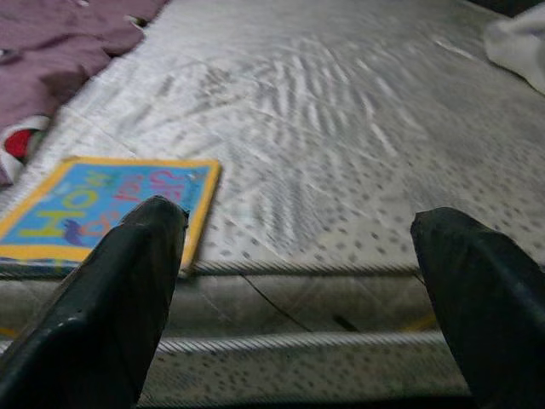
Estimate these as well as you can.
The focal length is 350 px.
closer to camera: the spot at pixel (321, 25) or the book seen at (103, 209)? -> Should be the book seen at (103, 209).
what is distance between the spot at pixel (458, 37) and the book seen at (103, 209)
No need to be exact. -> They're about 0.99 metres apart.
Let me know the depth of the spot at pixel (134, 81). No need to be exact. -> The depth is 0.62 metres.
